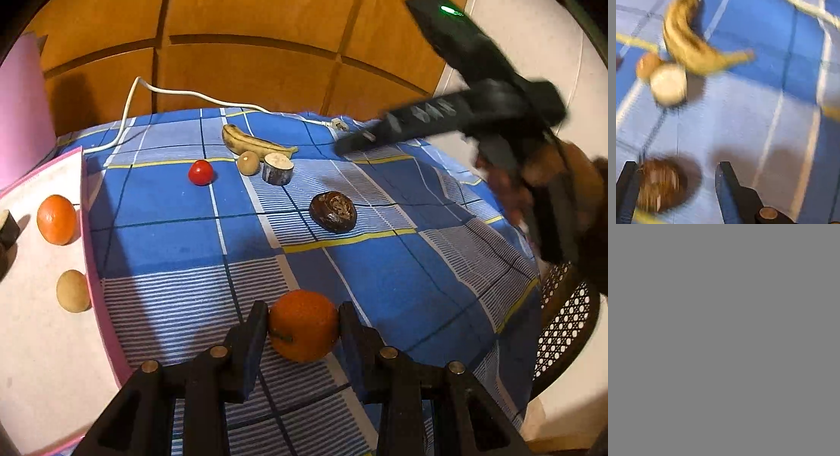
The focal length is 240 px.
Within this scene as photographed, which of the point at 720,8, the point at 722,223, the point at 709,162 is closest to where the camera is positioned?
the point at 722,223

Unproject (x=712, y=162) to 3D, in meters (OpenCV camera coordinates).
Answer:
(-0.012, 0.041, 0.191)

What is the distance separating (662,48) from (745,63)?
0.290ft

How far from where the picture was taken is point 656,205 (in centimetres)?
15.1

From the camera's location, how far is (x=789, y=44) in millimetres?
256

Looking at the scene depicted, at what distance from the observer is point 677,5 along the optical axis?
9.68 inches

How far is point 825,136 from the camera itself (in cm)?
21.5

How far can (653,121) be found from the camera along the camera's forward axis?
0.201 m

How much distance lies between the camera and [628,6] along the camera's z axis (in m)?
0.267

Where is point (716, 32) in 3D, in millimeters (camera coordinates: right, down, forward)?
(-11, -89, 259)

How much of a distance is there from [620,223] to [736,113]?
154mm

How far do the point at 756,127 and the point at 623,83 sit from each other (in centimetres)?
13.3

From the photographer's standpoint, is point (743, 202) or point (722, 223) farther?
point (722, 223)

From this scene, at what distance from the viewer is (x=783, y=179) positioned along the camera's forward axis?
0.191 metres

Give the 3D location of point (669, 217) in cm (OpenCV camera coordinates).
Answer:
(-4.1, 8.0, 16.4)

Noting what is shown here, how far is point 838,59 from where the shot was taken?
0.237 meters

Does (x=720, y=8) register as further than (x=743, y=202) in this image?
Yes

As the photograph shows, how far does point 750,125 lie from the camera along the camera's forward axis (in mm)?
211

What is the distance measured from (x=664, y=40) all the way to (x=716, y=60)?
0.193 feet

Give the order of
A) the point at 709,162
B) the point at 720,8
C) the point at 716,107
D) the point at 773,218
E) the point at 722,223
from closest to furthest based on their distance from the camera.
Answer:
the point at 773,218
the point at 722,223
the point at 709,162
the point at 716,107
the point at 720,8

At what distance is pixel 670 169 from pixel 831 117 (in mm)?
162

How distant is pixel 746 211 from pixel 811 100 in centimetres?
17.3

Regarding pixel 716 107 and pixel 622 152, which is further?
pixel 716 107
